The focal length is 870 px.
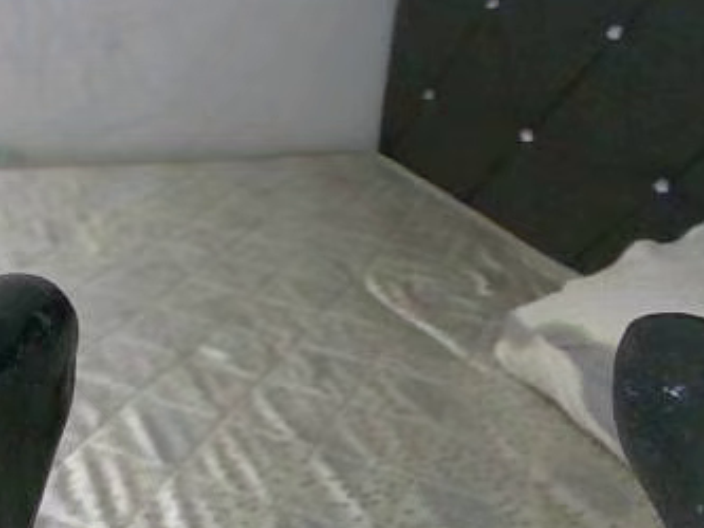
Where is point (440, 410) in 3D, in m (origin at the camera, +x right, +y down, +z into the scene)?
(0.092, 0.155, 0.912)

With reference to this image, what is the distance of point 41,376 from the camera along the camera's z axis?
8.8 cm

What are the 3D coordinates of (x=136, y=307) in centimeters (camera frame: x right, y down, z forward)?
(-26.0, 5.2, 101.9)

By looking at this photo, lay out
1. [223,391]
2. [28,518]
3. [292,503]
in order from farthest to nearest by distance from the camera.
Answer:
[223,391] > [292,503] > [28,518]

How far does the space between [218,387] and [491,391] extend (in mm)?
303

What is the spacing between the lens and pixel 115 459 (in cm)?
75.3

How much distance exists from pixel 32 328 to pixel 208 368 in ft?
2.784

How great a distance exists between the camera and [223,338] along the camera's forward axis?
981mm

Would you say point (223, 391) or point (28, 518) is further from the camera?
point (223, 391)

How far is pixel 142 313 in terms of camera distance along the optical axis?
1005 millimetres

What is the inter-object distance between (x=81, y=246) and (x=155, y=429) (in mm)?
437

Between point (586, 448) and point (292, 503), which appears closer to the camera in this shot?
point (292, 503)

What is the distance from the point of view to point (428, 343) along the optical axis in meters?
1.046

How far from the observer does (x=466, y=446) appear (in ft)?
2.826

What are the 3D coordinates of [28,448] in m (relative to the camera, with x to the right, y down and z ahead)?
(-0.033, 0.019, 0.085)

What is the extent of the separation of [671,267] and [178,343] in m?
0.550

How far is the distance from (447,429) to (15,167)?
2.974 feet

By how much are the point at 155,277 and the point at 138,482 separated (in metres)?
0.413

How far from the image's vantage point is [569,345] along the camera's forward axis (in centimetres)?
92.5

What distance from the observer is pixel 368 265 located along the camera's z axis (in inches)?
48.57

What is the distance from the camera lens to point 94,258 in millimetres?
1119

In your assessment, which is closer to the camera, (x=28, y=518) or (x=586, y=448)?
(x=28, y=518)

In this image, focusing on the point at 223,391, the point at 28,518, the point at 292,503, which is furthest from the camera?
the point at 223,391
